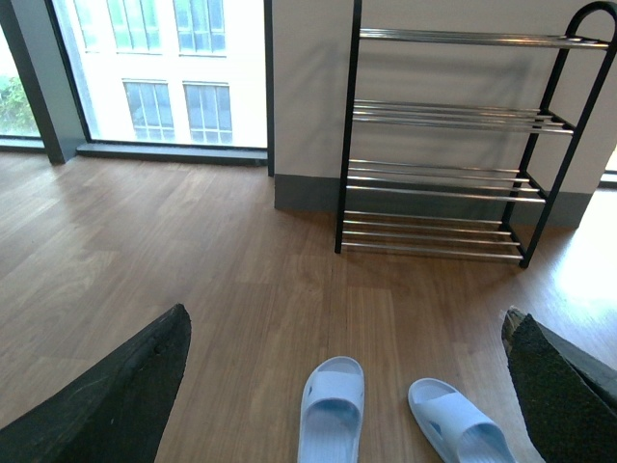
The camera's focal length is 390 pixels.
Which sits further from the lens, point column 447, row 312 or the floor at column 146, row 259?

Looking at the floor at column 146, row 259 and point column 447, row 312, the one further back is the floor at column 146, row 259.

